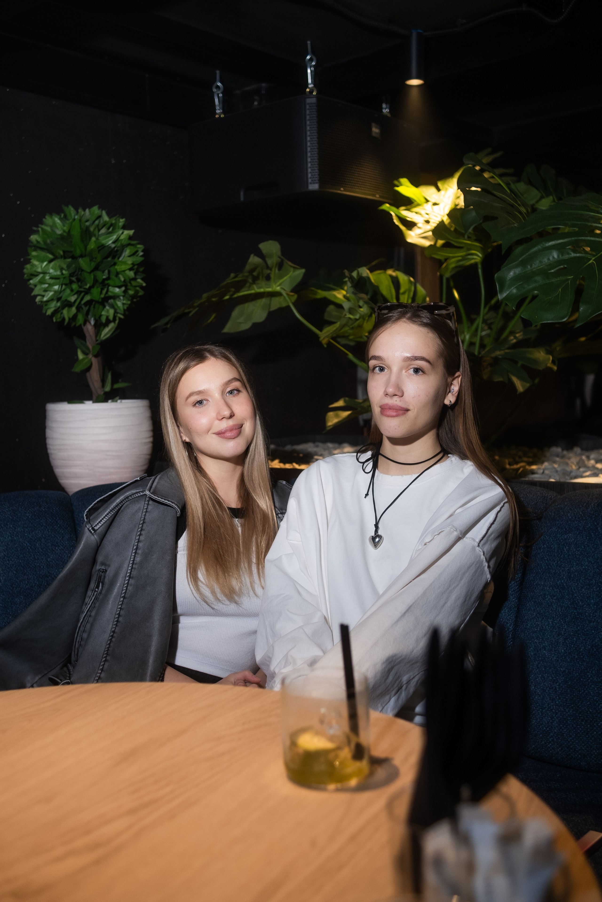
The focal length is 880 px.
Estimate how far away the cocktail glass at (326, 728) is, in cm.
86.5
